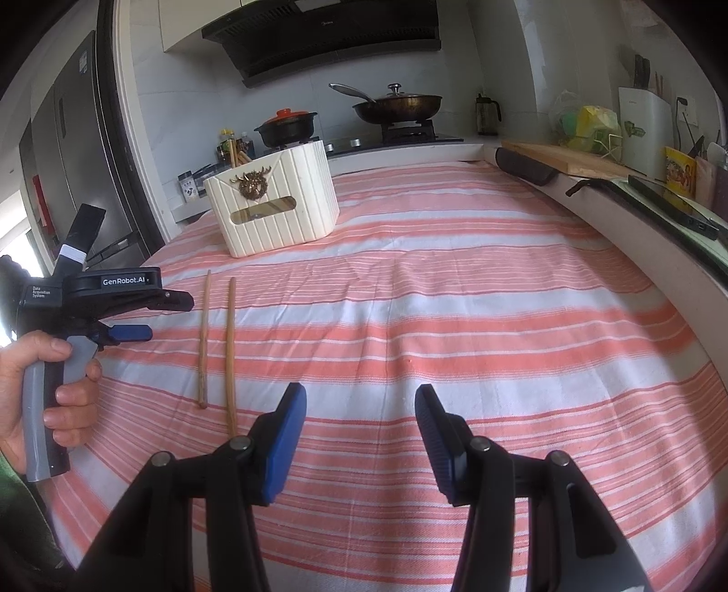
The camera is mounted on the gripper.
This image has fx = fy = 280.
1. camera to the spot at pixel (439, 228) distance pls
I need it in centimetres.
31.2
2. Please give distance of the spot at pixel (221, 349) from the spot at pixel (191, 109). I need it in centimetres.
125.2
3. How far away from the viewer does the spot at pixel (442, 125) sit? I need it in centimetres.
102.0
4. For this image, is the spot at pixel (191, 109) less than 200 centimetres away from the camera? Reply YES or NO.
YES
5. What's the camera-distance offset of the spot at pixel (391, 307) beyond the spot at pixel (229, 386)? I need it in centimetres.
3.8
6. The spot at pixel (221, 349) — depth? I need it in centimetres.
21.5
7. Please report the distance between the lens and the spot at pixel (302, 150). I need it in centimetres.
28.8
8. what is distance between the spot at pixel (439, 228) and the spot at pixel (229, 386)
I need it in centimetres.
27.6
